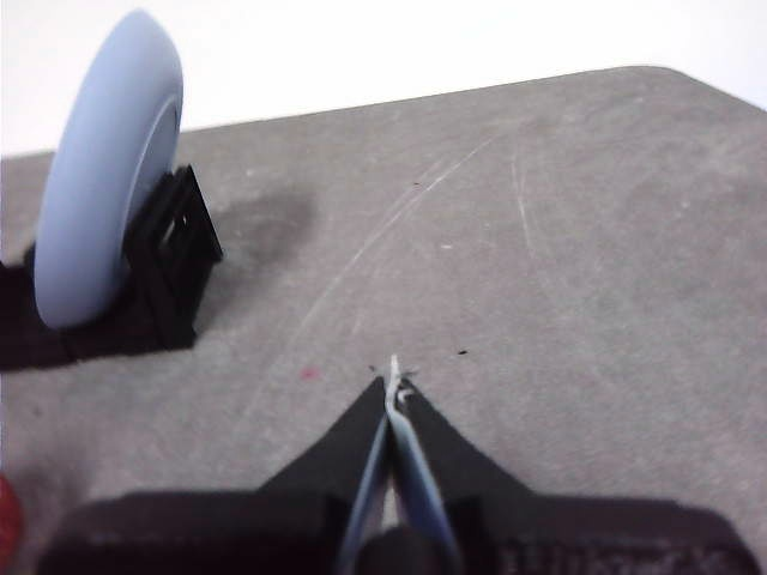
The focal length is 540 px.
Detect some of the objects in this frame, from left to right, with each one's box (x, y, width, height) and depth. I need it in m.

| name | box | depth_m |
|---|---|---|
| red round object | [0, 473, 23, 101] | 0.239 |
| light blue plate | [34, 11, 149, 317] | 0.266 |

